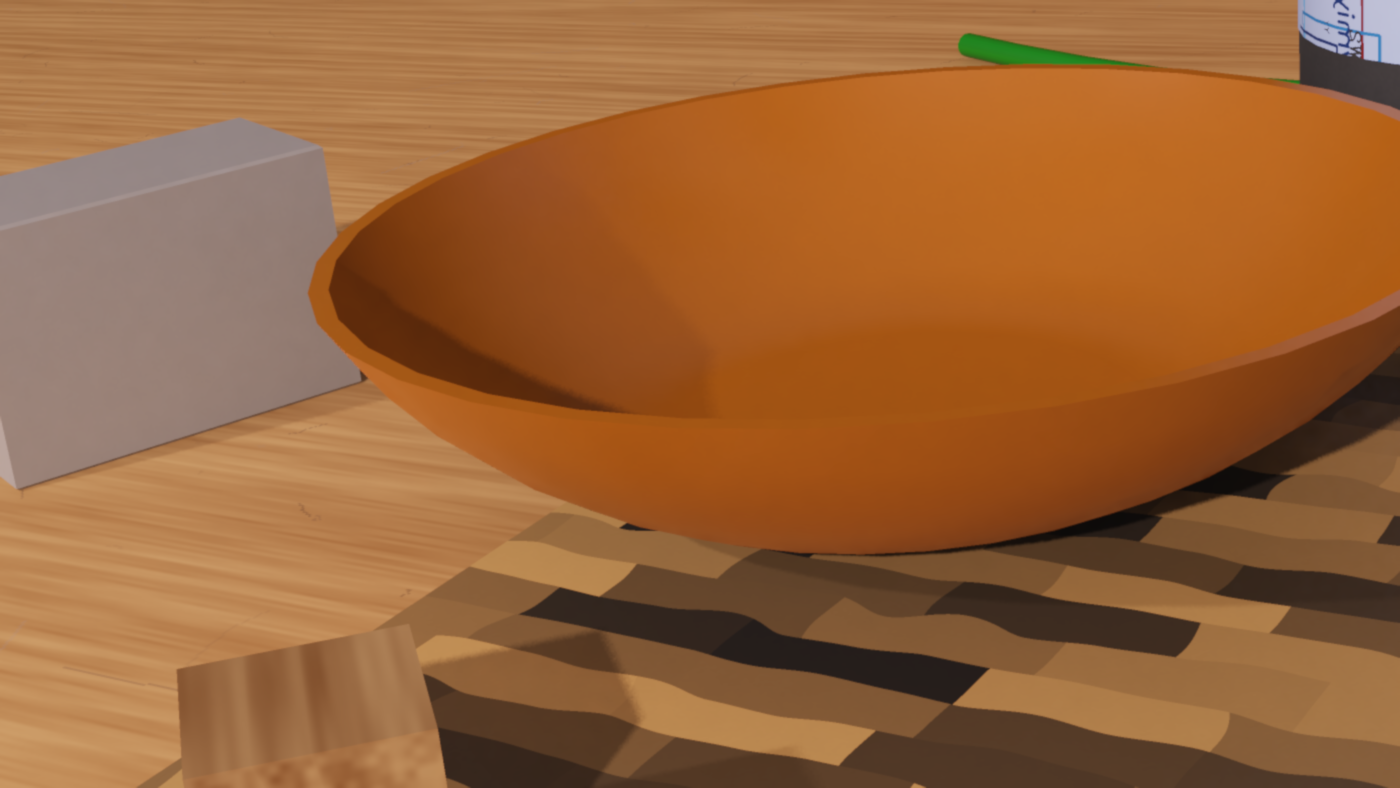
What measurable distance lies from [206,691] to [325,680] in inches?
0.50

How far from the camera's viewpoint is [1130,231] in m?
0.404

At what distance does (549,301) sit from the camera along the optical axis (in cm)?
39.6

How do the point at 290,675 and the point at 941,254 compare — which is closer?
the point at 290,675

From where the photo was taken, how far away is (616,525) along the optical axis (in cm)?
34.7

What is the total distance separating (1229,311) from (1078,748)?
12.3 cm

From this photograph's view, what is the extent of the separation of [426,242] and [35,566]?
8.0 cm

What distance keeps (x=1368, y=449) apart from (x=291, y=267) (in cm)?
17.8

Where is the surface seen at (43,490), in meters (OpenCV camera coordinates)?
(-0.106, 0.016, 0.386)

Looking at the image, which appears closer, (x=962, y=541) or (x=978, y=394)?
(x=962, y=541)

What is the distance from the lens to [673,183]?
421mm

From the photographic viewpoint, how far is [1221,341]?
372 millimetres

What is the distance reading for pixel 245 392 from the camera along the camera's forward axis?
405 millimetres

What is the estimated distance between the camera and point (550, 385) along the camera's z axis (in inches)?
14.87

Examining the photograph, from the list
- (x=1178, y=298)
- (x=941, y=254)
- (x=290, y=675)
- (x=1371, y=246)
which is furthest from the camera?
(x=941, y=254)

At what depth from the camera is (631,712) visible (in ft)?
0.964

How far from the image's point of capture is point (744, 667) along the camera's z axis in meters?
0.302

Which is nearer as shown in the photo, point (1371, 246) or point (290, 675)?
point (290, 675)

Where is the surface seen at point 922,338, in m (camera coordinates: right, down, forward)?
(0.037, -0.009, 0.396)

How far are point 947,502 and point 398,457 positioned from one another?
123 mm

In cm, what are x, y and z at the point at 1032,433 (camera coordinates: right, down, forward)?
(3.9, 0.5, 27.7)

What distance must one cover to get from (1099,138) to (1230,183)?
2.8 centimetres

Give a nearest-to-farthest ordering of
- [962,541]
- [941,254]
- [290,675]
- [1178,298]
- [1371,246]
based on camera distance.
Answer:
[290,675] < [962,541] < [1371,246] < [1178,298] < [941,254]
